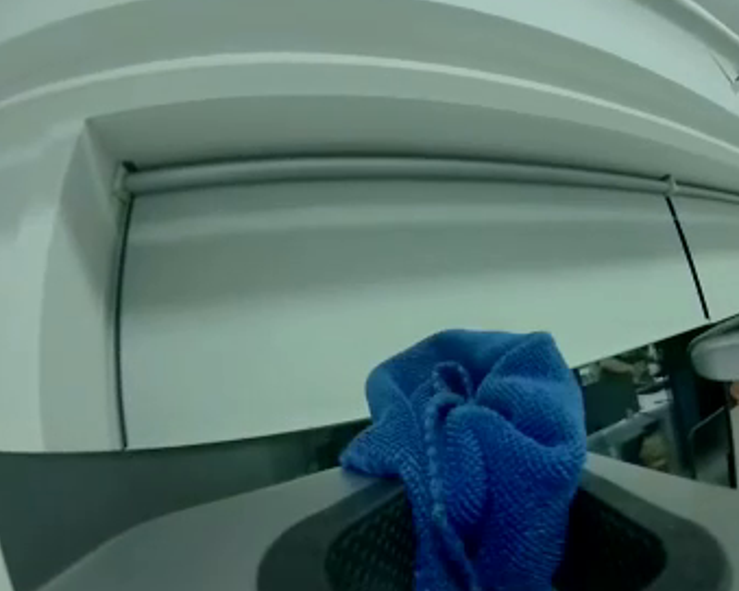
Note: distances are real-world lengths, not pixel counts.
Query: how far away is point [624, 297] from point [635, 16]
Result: Looks like 99.6 centimeters.
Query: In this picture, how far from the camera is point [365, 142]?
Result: About 77.3 centimeters from the camera.
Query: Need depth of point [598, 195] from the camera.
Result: It's 87.7 centimeters away.
